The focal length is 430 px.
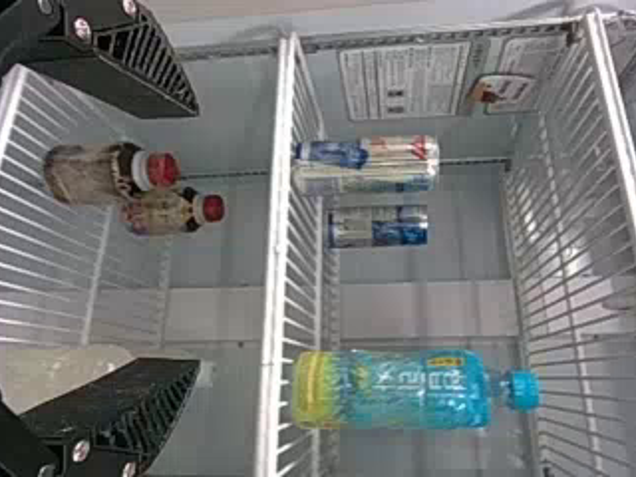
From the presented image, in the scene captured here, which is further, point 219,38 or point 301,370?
point 219,38

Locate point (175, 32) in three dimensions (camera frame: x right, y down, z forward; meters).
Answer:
(-0.144, -0.210, 0.451)

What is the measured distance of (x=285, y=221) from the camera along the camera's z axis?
360mm

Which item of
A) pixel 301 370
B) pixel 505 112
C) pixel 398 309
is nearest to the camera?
pixel 301 370

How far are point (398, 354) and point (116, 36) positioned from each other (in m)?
0.316

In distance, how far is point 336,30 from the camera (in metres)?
0.439

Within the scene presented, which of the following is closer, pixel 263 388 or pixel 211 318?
pixel 263 388

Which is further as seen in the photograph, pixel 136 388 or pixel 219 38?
pixel 219 38

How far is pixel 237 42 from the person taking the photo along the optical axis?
0.459m

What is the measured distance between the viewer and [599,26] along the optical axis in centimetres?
35.9

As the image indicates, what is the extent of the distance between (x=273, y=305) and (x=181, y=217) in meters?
0.304

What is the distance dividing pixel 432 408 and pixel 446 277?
0.353 metres

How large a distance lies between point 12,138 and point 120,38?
0.408 metres

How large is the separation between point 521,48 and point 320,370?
0.389 meters

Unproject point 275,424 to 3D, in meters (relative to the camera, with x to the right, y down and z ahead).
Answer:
(-0.031, 0.136, 0.320)

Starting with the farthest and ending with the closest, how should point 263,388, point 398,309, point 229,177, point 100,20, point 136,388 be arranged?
point 229,177
point 398,309
point 263,388
point 136,388
point 100,20

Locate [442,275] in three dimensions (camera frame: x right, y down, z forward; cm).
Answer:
(19.7, 5.8, 66.8)

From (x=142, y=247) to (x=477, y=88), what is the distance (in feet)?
1.738

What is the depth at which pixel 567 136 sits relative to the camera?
1.448 ft

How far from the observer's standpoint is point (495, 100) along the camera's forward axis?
1.704 ft

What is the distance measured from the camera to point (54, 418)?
123mm

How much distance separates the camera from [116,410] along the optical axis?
131 millimetres

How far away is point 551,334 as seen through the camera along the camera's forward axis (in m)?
0.503
